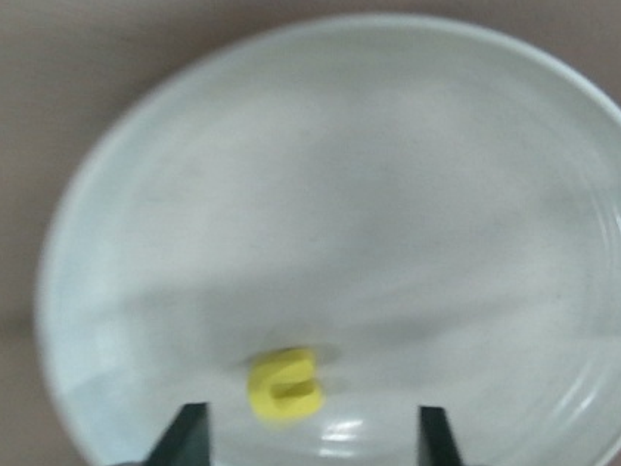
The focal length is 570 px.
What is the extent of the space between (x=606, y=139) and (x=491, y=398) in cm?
10.6

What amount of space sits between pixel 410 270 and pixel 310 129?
58 mm

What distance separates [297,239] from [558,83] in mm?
90

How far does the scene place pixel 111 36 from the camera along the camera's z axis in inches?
6.41

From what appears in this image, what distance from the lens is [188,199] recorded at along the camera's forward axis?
0.178 meters

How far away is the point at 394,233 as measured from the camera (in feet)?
0.605

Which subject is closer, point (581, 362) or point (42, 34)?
point (42, 34)

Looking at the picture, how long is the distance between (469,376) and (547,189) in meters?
0.076

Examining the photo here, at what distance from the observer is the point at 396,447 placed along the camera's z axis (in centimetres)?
21.9

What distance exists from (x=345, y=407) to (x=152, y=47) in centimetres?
13.9

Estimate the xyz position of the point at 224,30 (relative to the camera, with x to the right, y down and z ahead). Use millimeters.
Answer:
(-24, -57, 162)

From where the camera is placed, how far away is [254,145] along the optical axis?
0.564 feet

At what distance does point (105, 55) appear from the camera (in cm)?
16.5

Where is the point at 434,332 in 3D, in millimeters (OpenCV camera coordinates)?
(44, 35, 199)

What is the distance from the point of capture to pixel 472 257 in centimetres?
18.8

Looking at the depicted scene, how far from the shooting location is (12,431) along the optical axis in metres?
0.217

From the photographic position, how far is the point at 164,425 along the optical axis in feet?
0.671

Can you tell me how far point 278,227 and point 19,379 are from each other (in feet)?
0.358

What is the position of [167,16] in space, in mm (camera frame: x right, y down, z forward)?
(-40, -60, 161)
